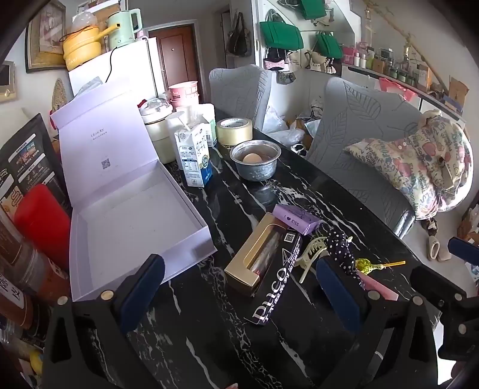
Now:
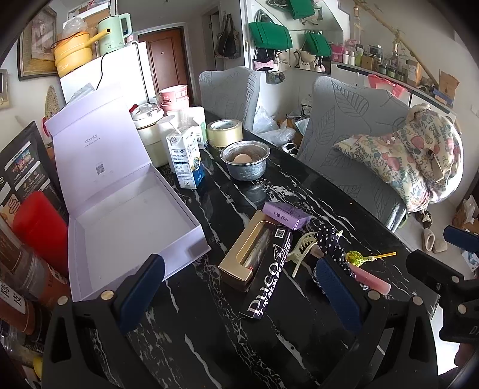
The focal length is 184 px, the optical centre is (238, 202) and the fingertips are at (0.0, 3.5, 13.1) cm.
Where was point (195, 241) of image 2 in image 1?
[200, 242]
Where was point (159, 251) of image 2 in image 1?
[163, 251]
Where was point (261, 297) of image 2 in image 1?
[267, 303]
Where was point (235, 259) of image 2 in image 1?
[242, 263]
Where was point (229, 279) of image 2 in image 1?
[235, 283]
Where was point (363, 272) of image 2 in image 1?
[372, 280]
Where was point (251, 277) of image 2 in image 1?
[257, 282]
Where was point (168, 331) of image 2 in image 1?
[169, 333]
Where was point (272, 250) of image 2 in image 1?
[281, 255]
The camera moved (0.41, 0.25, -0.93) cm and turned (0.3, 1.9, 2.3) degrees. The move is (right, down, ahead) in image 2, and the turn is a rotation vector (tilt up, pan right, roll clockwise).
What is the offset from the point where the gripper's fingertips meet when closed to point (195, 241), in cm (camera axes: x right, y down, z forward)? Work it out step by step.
Same point in image 1: (200, 242)
Lens distortion: small
With the camera's turn undone = (200, 242) rotated by (-0.3, -1.9, -2.3) degrees = (195, 245)
Disparity in y = 245 − 241 = 4 px, too small to triangulate
Estimated depth ≈ 23.6 cm
Right of the camera ≈ -5.8 cm
Down from the camera ≈ 5.2 cm
From the fingertips = (right, down, depth) − fingertips = (-5.8, 5.2, 23.6) − (0.0, 3.5, 13.1) = (-5.8, 1.7, 10.5) cm
Between the fingers? no
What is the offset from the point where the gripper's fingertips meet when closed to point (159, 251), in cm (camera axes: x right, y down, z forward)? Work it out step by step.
Same point in image 1: (163, 251)
Lens distortion: small
With the camera's turn undone = (163, 251) rotated by (-0.3, -1.9, -2.3) degrees = (158, 256)
Disparity in y = 256 − 251 = 5 px, too small to triangulate
Estimated depth ≈ 20.2 cm
Right of the camera ≈ -9.5 cm
Down from the camera ≈ 5.9 cm
From the fingertips = (right, down, depth) − fingertips = (-9.5, 5.9, 20.2) − (0.0, 3.5, 13.1) = (-9.5, 2.4, 7.1) cm
Between the fingers? no
